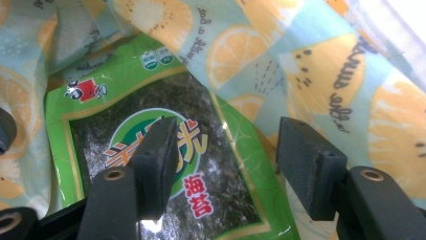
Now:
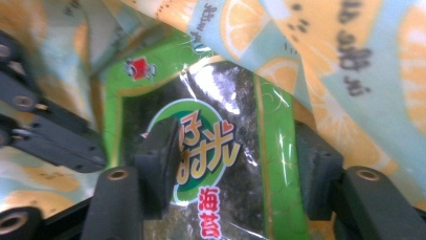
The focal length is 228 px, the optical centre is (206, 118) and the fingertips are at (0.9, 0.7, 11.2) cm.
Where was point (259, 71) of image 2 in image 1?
[229, 101]
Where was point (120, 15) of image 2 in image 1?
[99, 18]
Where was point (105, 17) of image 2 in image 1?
[80, 16]
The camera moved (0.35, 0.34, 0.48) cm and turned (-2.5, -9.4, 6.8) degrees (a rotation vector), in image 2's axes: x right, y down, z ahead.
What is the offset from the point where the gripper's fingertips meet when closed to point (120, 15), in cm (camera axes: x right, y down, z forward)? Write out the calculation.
In image 1: (99, 18)
Lens distortion: small
With the camera's turn undone = (99, 18) rotated by (2.5, 9.4, -6.8) degrees = (129, 24)
Shift in x = 129 - 120 = 9 px, too small to triangulate
Depth by eye ~ 13.5 cm
Right of the camera = (x - centre x) * depth / focal length = (120 - 206) * 13.5 / 228 = -5.1 cm
Down from the camera = (y - centre y) * depth / focal length = (15 - 118) * 13.5 / 228 = -6.1 cm
Offset = (right, down, depth) - fingertips = (-5.1, -6.1, 13.5) - (0.9, 0.7, 11.2) = (-6.0, -6.8, 2.3) cm
Between the fingers? no
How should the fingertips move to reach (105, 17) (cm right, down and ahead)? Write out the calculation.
In image 1: (80, 16)
Lens distortion: small
With the camera's turn undone = (80, 16) rotated by (2.5, 9.4, -6.8) degrees = (113, 25)
Shift in x = 113 - 105 = 8 px, too small to triangulate
Depth by eye ~ 13.6 cm
Right of the camera = (x - centre x) * depth / focal length = (105 - 206) * 13.6 / 228 = -6.0 cm
Down from the camera = (y - centre y) * depth / focal length = (17 - 118) * 13.6 / 228 = -6.0 cm
Offset = (right, down, depth) - fingertips = (-6.0, -6.0, 13.6) - (0.9, 0.7, 11.2) = (-6.9, -6.7, 2.4) cm
Between the fingers? no
